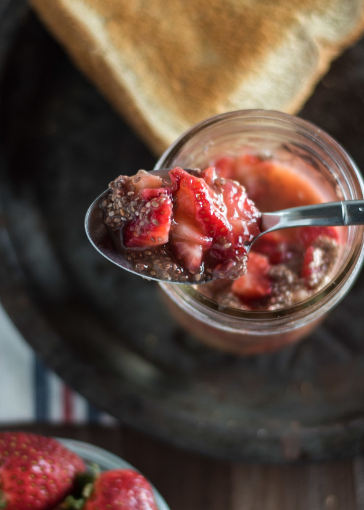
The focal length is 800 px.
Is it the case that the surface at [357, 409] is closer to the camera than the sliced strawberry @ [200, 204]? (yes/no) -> No.
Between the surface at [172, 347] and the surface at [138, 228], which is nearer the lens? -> surface at [138, 228]
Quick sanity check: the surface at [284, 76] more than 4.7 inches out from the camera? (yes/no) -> Yes.
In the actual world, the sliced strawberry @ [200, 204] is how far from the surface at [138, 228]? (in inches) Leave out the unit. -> 0.7
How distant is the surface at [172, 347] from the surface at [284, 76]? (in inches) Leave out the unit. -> 4.3
